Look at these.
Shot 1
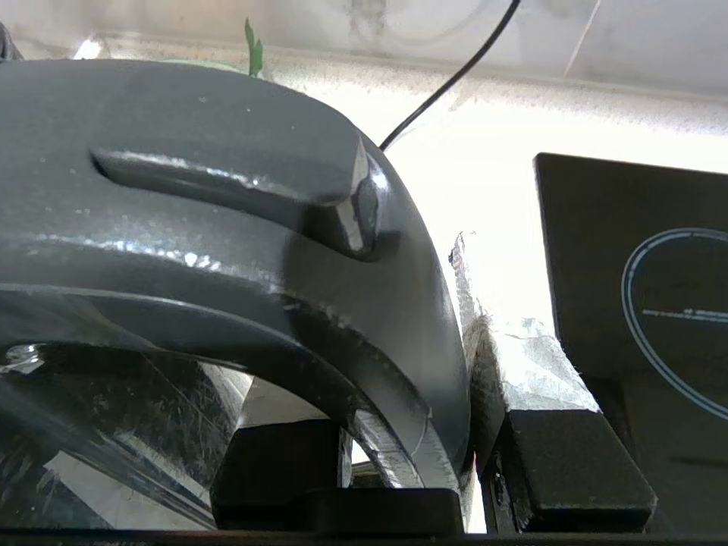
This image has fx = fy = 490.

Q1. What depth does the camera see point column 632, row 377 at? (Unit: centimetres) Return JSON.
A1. {"estimate_cm": 39.7}

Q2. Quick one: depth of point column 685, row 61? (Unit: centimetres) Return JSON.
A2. {"estimate_cm": 49.1}

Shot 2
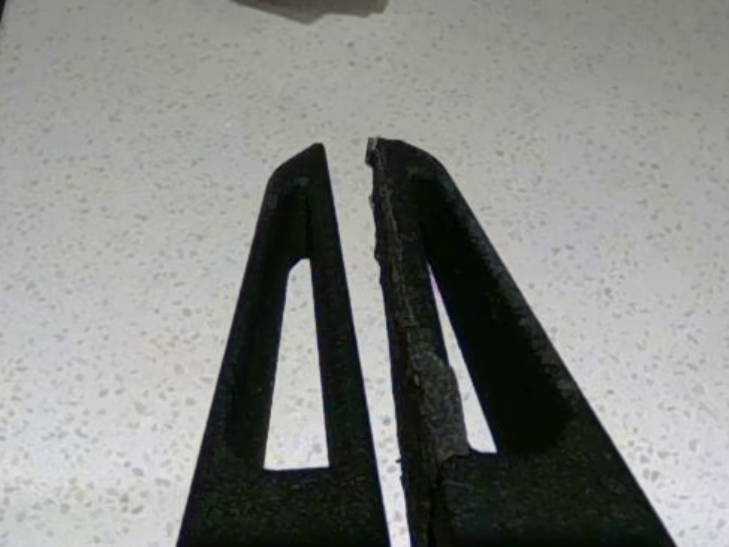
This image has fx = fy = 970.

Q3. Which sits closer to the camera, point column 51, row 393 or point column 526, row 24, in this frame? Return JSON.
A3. {"estimate": "point column 51, row 393"}

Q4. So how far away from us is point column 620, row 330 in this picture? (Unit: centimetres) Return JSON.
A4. {"estimate_cm": 38.4}

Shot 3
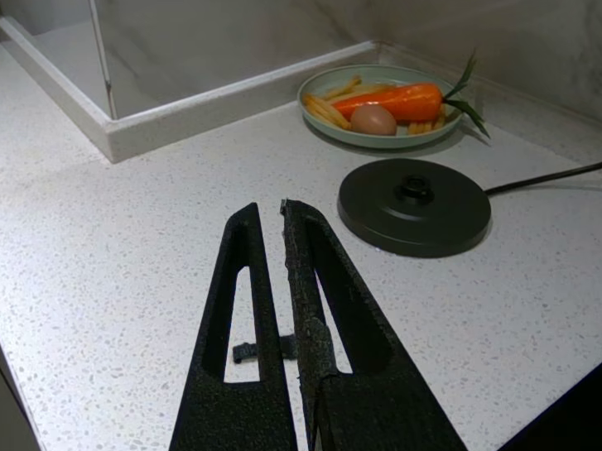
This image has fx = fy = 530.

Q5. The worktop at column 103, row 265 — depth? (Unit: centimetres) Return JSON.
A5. {"estimate_cm": 45.7}

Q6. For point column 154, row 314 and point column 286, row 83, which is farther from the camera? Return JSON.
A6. {"estimate": "point column 286, row 83"}

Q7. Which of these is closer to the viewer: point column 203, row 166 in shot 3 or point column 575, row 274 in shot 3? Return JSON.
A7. {"estimate": "point column 575, row 274 in shot 3"}

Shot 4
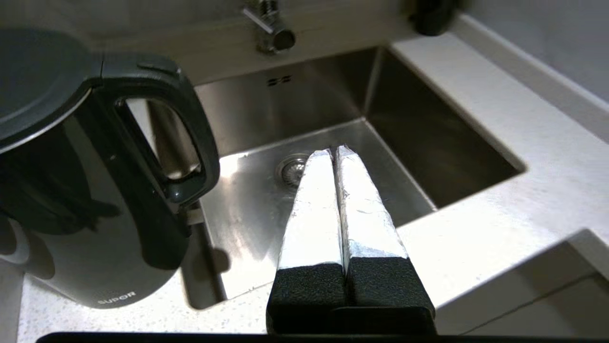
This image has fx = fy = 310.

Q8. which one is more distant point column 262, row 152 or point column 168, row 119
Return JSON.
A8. {"estimate": "point column 262, row 152"}

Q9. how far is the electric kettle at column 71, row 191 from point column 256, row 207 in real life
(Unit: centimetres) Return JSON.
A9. {"estimate_cm": 46.5}

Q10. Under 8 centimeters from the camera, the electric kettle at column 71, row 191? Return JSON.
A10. {"estimate": false}

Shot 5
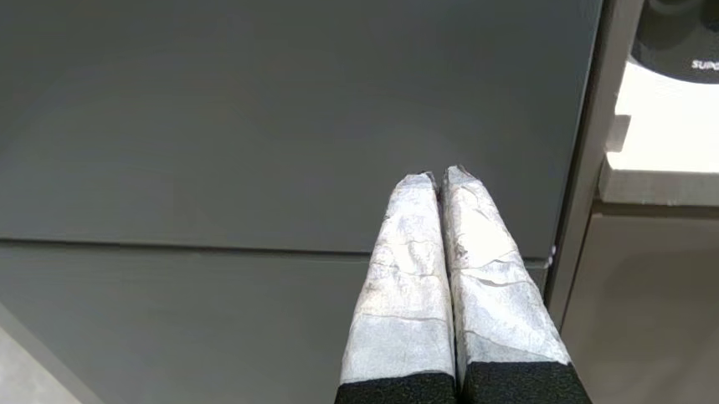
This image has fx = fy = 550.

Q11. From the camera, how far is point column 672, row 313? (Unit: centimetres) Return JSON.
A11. {"estimate_cm": 62.0}

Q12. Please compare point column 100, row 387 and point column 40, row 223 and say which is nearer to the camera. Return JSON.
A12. {"estimate": "point column 40, row 223"}

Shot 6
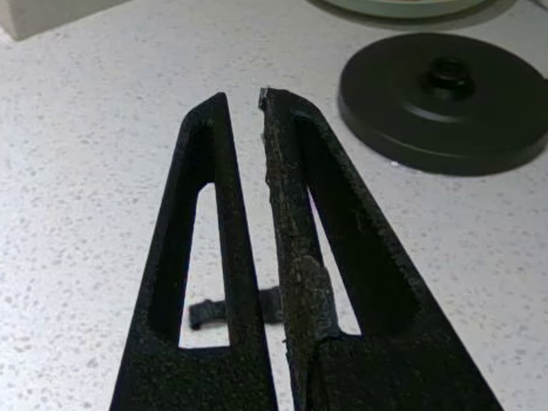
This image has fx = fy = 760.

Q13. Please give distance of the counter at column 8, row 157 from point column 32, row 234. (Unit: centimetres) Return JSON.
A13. {"estimate_cm": 7.4}

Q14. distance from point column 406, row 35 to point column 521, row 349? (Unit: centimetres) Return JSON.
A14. {"estimate_cm": 26.3}

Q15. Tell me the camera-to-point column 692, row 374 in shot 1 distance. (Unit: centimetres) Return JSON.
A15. {"estimate_cm": 40.1}

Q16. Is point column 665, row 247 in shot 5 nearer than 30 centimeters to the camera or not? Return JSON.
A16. {"estimate": false}

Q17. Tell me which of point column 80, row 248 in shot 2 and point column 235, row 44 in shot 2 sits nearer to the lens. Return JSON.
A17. {"estimate": "point column 80, row 248 in shot 2"}

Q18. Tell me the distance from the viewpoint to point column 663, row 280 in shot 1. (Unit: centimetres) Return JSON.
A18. {"estimate_cm": 45.0}

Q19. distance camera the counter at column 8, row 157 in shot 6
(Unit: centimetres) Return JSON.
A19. {"estimate_cm": 47.6}

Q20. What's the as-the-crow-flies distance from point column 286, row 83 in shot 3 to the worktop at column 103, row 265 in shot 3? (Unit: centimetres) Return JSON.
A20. {"estimate_cm": 35.9}

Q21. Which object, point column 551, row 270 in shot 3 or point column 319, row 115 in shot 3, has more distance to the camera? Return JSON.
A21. {"estimate": "point column 319, row 115 in shot 3"}

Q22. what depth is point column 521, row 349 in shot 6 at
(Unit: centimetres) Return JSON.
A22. {"estimate_cm": 38.7}

